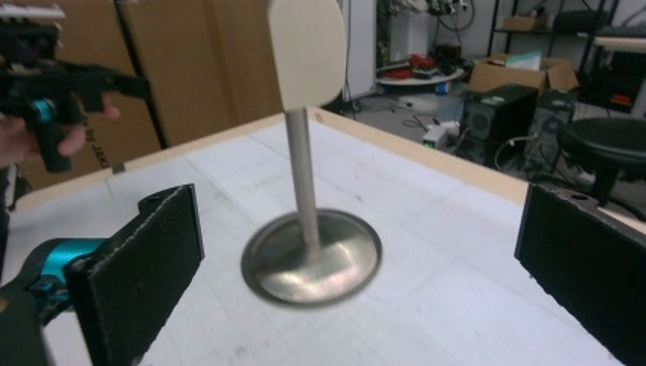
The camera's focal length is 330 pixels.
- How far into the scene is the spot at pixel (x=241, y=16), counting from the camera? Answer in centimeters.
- approximately 180.6 cm
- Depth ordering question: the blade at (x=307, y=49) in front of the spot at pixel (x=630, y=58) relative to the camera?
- yes
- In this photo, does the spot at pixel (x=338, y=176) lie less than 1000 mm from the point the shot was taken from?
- yes
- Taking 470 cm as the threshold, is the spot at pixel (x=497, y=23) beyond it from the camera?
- no
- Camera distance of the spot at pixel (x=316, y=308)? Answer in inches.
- approximately 11.2 in
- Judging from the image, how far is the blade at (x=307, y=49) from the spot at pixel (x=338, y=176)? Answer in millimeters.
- approximately 257 mm
